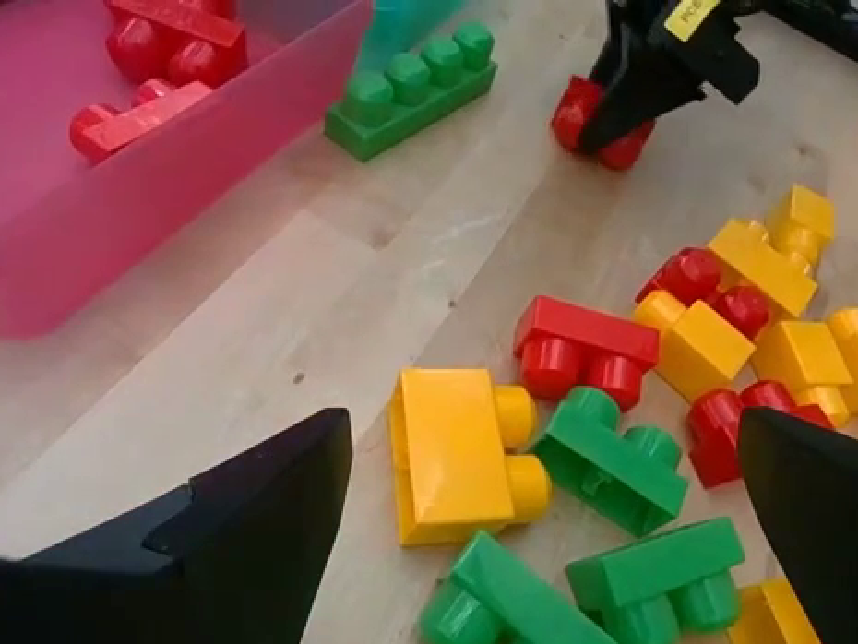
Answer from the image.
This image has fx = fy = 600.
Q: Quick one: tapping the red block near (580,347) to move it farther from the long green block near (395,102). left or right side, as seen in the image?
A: Left
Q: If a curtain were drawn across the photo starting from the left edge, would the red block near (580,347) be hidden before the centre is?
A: No
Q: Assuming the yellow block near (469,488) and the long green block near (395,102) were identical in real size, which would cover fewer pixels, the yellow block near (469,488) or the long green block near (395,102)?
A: The long green block
